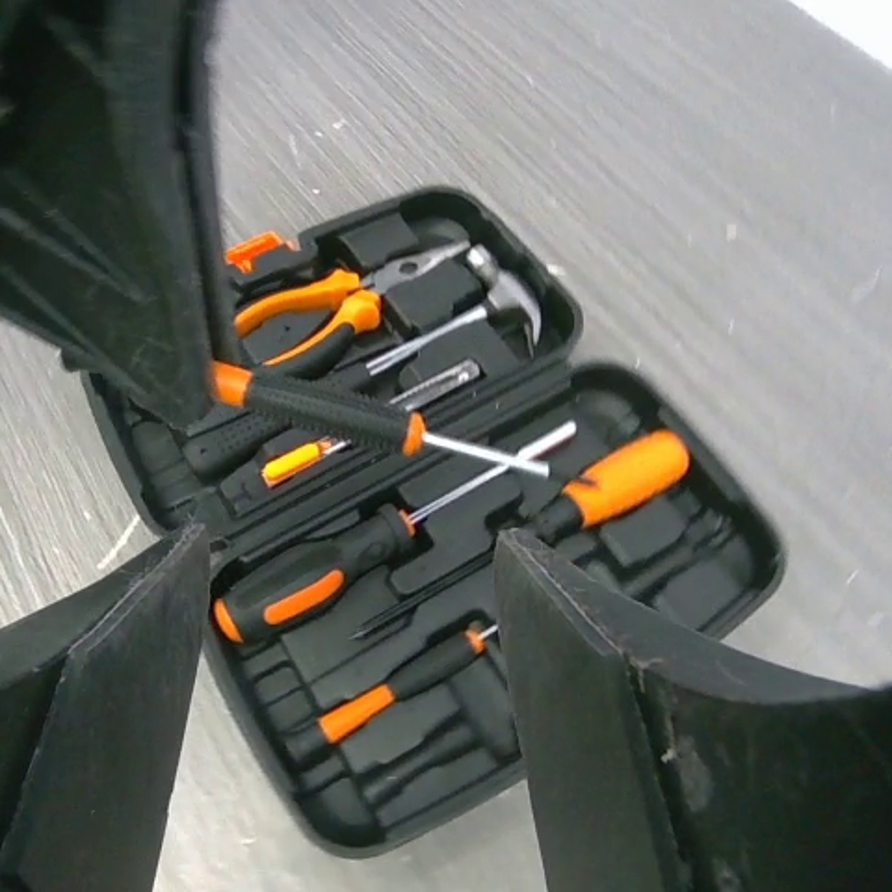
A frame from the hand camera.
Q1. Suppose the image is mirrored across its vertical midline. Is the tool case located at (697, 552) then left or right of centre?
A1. left

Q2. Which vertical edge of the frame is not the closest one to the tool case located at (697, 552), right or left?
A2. left

